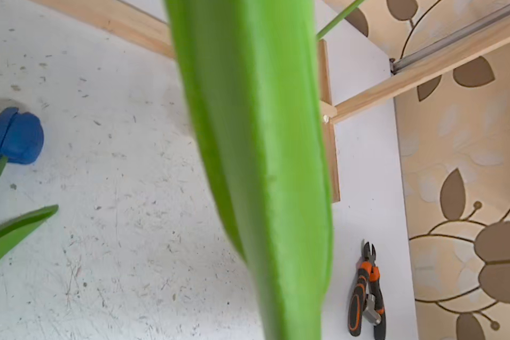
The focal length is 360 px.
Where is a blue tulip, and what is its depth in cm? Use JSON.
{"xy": [12, 136], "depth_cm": 27.5}
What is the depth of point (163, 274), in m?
0.370
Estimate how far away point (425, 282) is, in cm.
82.8
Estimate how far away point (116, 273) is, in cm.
33.8
